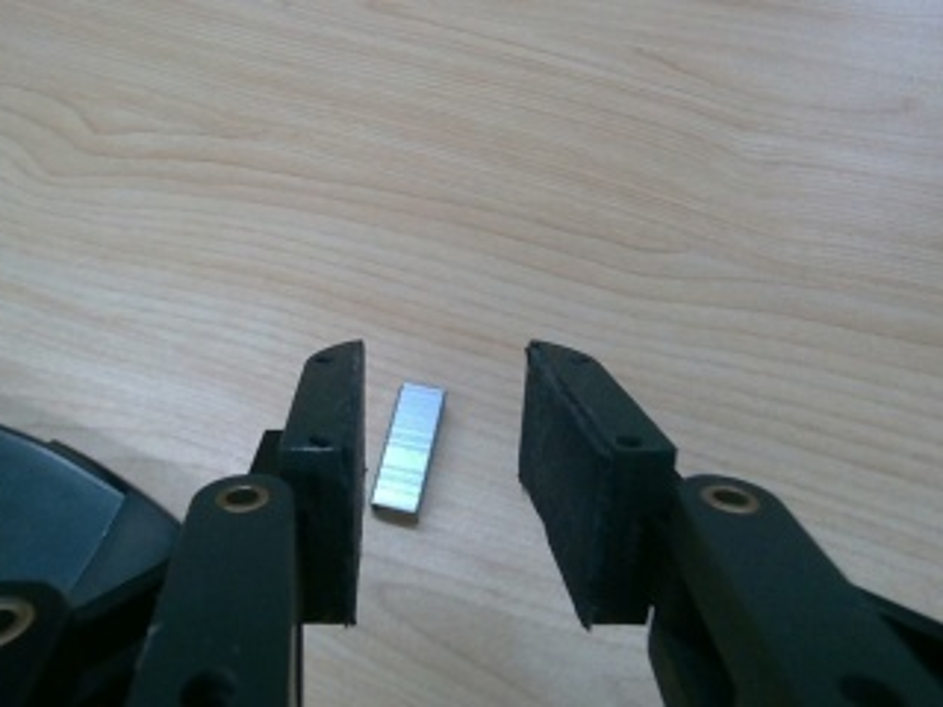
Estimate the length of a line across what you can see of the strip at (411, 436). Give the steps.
Physical size ≈ 3.5 cm
Endpoints: (394, 512), (423, 386)
Size in pixels = √((423 - 394)² + (512 - 386)²) = 129 px
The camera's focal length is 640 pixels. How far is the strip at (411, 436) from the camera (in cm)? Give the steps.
Depth = focal length · physical size / size in pixels = 640 · 3.5 / 129 = 17.4 cm
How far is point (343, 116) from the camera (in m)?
0.245
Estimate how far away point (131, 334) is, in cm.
20.4
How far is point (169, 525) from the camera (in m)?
0.161
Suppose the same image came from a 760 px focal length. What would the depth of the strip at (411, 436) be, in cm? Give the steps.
Depth = focal length · physical size / size in pixels = 760 · 3.5 / 129 = 20.6 cm
